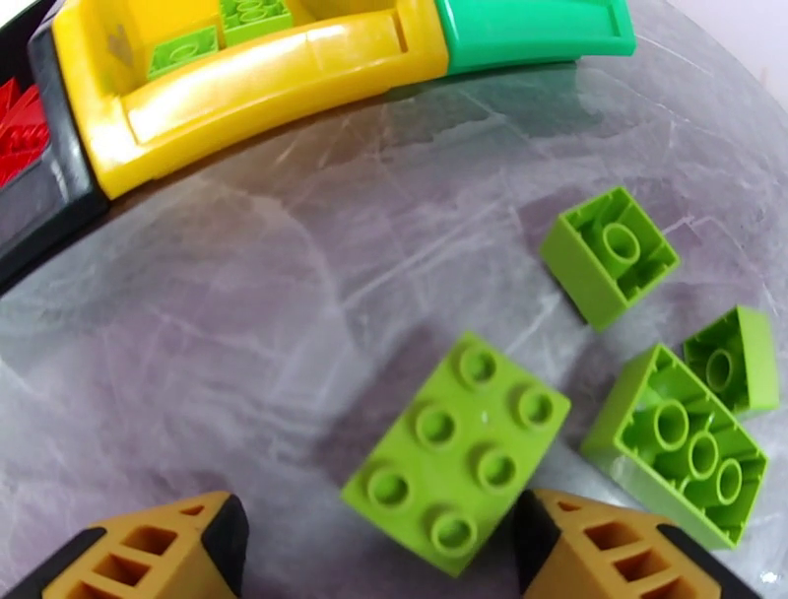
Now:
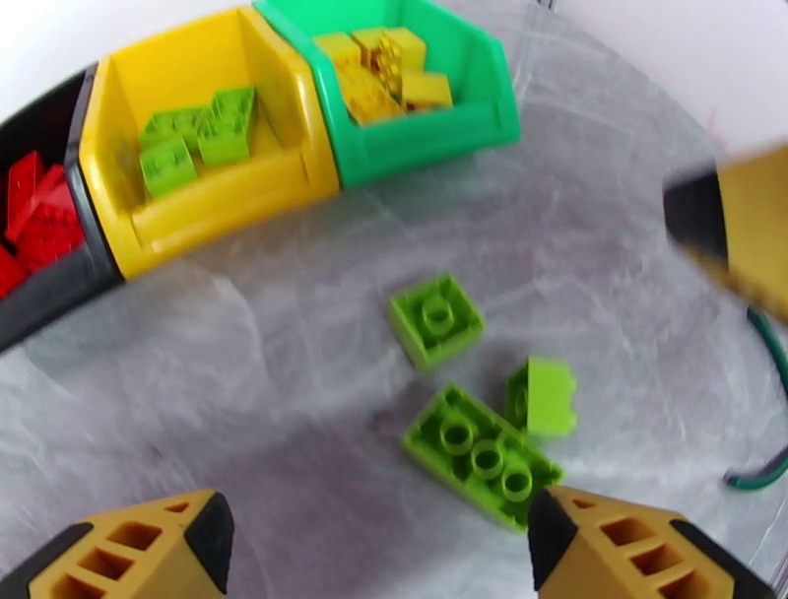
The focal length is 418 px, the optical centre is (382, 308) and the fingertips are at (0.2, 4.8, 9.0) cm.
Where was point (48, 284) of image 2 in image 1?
out of view
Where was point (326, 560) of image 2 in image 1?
out of view
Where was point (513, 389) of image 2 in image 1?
[700, 353]
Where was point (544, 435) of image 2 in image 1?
[759, 413]
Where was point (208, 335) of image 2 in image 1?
[247, 285]
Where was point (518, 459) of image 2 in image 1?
[725, 448]
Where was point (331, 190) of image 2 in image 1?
[436, 66]
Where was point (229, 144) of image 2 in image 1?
[271, 21]
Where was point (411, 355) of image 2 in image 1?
[579, 303]
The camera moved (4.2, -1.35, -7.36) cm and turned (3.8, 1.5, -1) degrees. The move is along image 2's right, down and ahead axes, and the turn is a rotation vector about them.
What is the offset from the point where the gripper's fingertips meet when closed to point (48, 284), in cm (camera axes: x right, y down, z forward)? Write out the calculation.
Same point in image 1: out of view, so can't triangulate
Estimated depth ≈ 15.7 cm
Right of the camera ≈ -17.1 cm
Down from the camera ≈ -1.3 cm
Offset = (right, down, depth) - fingertips = (-17.1, -1.3, 15.7) - (0.2, 4.8, 9.0) = (-17.3, -6.1, 6.7) cm
Between the fingers? no
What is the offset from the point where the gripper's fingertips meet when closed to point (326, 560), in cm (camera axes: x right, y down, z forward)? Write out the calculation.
Same point in image 1: out of view, so can't triangulate
Estimated depth ≈ 14.8 cm
Right of the camera ≈ -2.3 cm
Down from the camera ≈ 10.5 cm
Offset = (right, down, depth) - fingertips = (-2.3, 10.5, 14.8) - (0.2, 4.8, 9.0) = (-2.5, 5.7, 5.8) cm
Between the fingers? no
